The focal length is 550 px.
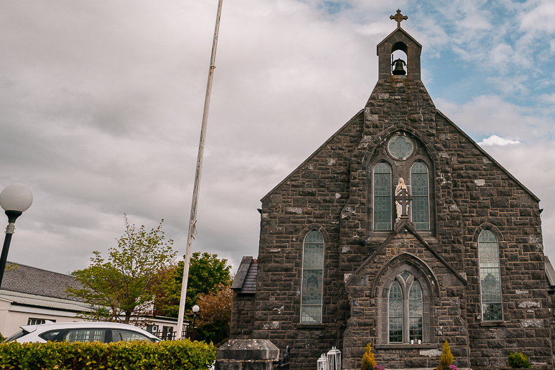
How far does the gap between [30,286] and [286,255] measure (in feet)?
109

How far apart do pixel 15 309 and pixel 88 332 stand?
1346 inches

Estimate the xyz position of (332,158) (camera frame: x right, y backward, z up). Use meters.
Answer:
(2.50, -23.82, 1.14)

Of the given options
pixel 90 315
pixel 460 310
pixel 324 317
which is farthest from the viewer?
pixel 90 315

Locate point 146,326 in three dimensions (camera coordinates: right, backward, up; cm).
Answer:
(-689, -3557, -793)

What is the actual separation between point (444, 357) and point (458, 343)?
126 cm

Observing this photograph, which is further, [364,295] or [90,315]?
[90,315]

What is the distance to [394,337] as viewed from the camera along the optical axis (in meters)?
19.6

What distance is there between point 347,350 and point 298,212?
6191 millimetres

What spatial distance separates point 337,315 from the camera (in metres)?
22.2

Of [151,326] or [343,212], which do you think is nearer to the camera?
[343,212]

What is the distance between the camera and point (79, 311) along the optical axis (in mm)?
53624

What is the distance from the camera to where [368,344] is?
749 inches

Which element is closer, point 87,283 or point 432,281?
point 432,281

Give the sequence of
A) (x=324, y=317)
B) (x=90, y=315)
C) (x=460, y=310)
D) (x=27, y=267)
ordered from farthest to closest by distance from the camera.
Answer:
(x=27, y=267) → (x=90, y=315) → (x=324, y=317) → (x=460, y=310)

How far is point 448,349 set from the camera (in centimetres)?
1808

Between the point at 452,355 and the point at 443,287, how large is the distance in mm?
2232

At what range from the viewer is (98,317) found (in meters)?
38.7

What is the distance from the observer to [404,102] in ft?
75.8

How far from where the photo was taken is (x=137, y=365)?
23.2ft

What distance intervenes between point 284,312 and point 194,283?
2926cm

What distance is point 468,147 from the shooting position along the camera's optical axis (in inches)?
891

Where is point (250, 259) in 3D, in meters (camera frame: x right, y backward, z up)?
(-0.92, -27.38, -3.41)
